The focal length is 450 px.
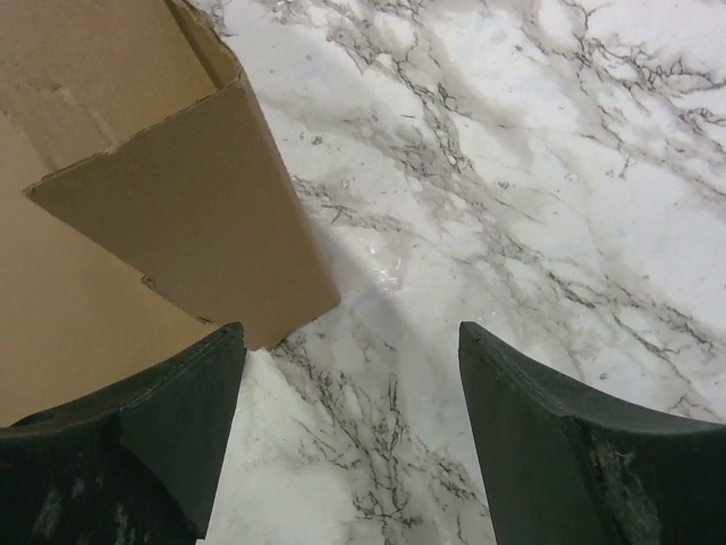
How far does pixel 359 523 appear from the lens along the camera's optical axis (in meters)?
0.238

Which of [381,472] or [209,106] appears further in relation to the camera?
[381,472]

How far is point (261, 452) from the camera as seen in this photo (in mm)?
259

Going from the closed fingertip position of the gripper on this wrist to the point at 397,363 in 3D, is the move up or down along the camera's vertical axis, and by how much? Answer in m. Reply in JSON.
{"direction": "down", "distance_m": 0.032}

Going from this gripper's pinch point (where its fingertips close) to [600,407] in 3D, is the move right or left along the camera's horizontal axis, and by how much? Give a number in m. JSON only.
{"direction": "right", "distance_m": 0.047}

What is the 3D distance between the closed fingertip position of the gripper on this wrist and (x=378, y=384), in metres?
0.117

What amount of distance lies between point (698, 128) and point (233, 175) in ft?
0.909

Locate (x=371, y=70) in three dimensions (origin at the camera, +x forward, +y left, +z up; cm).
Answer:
(32.2, -0.4, 14.9)

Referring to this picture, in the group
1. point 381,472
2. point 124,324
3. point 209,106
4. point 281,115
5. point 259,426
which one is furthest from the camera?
point 281,115

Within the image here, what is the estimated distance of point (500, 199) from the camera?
0.274 m

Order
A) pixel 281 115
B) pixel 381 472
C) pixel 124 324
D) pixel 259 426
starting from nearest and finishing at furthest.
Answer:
pixel 381 472 < pixel 259 426 < pixel 124 324 < pixel 281 115

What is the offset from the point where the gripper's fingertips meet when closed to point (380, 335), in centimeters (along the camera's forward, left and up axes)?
(11.6, -1.4, -1.6)

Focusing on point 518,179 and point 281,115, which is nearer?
point 518,179

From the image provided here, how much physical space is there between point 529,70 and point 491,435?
0.881 ft

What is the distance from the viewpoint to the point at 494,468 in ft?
0.358

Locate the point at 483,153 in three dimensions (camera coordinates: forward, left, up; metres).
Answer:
(0.286, -0.075, 0.078)

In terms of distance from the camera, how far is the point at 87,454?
6.7 cm

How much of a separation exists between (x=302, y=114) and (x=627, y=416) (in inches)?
11.86

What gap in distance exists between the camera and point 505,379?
0.098m

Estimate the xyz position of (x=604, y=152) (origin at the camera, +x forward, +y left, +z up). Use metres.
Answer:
(0.270, -0.146, 0.075)

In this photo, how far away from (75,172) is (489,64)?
27.8 centimetres

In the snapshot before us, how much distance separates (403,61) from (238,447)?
28.1 cm

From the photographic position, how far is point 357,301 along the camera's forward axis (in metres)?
0.274

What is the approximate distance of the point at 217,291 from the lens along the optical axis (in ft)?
0.623

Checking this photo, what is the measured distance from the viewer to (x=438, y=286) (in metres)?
0.266
